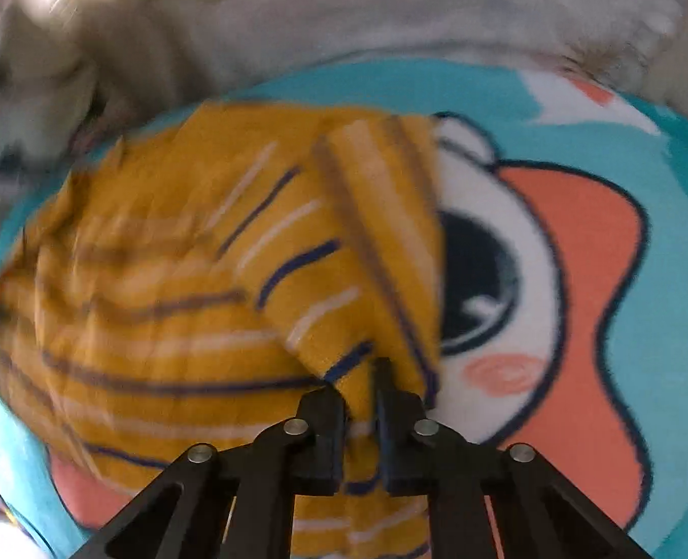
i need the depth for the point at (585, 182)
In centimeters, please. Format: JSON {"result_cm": 14.1}
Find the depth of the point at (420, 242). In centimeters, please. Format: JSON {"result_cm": 12.5}
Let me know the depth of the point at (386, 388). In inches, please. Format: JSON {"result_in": 3.6}
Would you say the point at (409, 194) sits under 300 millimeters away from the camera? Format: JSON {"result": true}
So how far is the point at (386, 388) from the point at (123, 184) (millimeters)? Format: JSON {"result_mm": 222}
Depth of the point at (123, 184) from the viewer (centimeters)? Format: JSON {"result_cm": 17.9}
